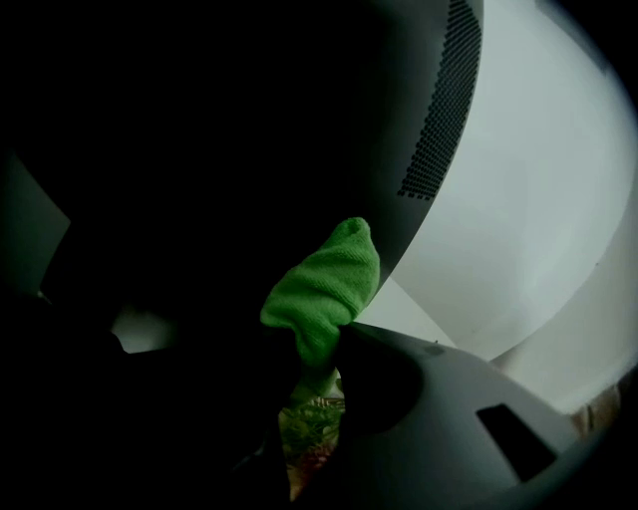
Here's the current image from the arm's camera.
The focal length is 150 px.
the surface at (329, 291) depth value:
8.7 centimetres
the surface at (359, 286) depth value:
9.2 centimetres
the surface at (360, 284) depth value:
9.2 centimetres
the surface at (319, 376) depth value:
8.8 centimetres
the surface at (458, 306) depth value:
25.1 centimetres
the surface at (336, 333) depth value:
8.5 centimetres
